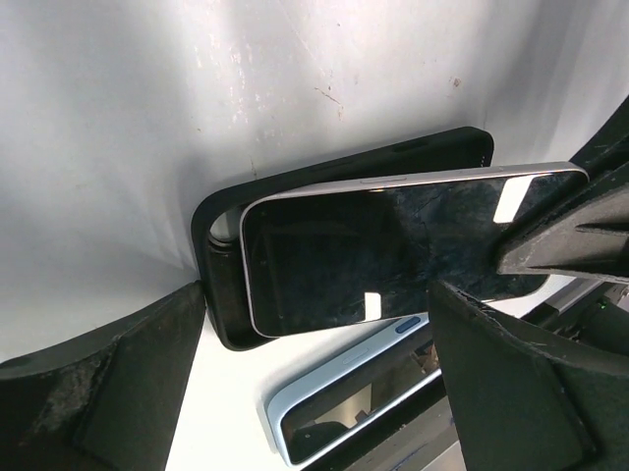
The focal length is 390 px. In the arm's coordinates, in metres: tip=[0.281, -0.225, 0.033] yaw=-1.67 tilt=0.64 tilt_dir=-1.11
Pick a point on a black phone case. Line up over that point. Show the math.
Black phone case: pixel (464, 147)
Going straight down, the gripper lands at: (302, 273)
Gap right in the picture ~ 0.093 m
Gap up in the picture ~ 0.033 m
Picture right, in the arm's axes = (cos(yaw), sin(yaw)) = (cos(-1.67), sin(-1.67)) = (-0.099, -0.995)
Picture up, in the arm's axes = (-sin(yaw), cos(yaw)) = (0.995, -0.099)
Move = gap right * picture right + gap up * picture up = 0.093 * (-0.099, -0.995) + 0.033 * (0.995, -0.099) = (0.024, -0.096) m
Goal = tip + move = (0.281, -0.225) + (0.024, -0.096) = (0.305, -0.321) m
Length of the move = sqrt(0.024**2 + (-0.096)**2) = 0.099 m
Lined up already (within 0.02 m)? 0.099 >= 0.02, so no
